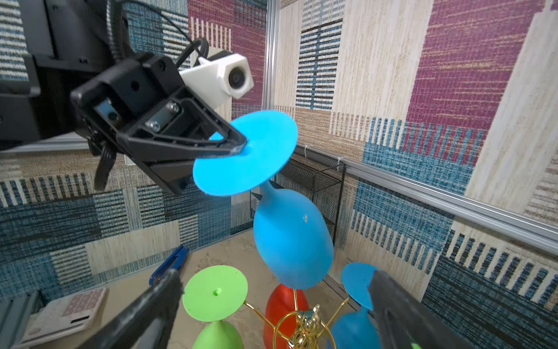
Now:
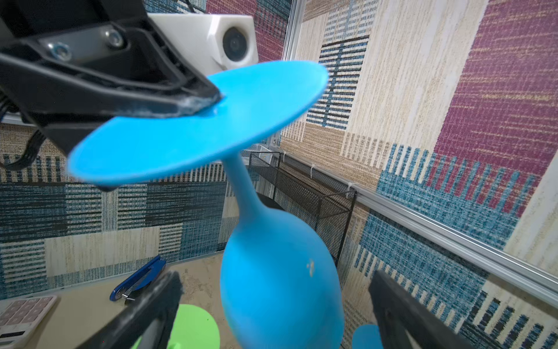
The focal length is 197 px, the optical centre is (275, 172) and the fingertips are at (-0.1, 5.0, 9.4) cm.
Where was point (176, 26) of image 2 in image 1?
[195, 78]
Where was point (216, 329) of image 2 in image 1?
[244, 277]
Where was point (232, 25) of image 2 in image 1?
[234, 67]
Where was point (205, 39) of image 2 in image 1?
[215, 80]
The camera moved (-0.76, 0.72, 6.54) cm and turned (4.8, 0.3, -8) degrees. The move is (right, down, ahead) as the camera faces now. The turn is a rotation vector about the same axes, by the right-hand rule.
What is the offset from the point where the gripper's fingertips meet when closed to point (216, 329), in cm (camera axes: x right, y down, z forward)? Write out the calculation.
In image 1: (244, 277)
Lens distortion: small
With the camera's turn undone = (244, 277) rotated by (-4.8, -0.3, 8) degrees = (225, 293)
Shift in y = 293 − 329 = -36 px
Pixels from centre = 293 − 172 = 121 px
Depth = (focal length × move down − pixels from centre × move ahead) / shift = (197 × 0.72 − 121 × 6.54) / (-36) = (141.84 − 791.34) / (-36) = -649.5 / (-36) = 18.0 cm
Right of the camera ≈ -5.4 cm
Down from the camera ≈ 13.5 cm
Offset = (right, down, depth) − fingertips = (-5.4, 13.5, 18.0) − (-0.1, 5.0, 9.4) = (-5.3, 8.5, 8.6) cm
Is that point where the fingertips would close? no
